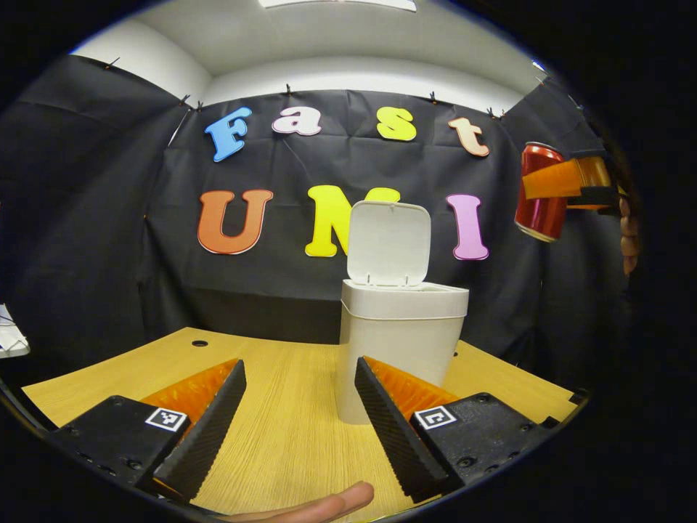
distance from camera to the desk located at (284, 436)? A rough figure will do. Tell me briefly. Roughly 24 centimetres.
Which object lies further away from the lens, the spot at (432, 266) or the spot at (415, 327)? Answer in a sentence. The spot at (432, 266), it's more distant.
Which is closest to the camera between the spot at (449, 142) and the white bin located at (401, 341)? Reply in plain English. The white bin located at (401, 341), by the look of it.
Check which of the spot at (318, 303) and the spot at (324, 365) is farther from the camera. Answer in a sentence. The more distant is the spot at (318, 303).
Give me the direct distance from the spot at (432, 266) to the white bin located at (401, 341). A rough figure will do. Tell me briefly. Around 57 centimetres.
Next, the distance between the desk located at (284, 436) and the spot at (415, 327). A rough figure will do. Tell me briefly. About 27 centimetres.
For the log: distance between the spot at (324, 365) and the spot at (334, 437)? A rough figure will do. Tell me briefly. 29 centimetres or so.
